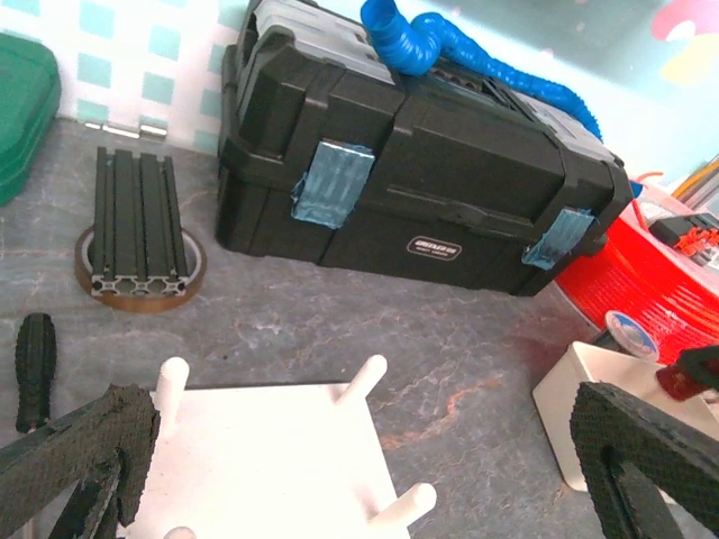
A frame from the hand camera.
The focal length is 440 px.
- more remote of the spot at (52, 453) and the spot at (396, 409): The spot at (396, 409).
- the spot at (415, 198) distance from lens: 39.0 cm.
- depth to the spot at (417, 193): 39.1 cm.
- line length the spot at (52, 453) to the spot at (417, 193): 35.1 cm.
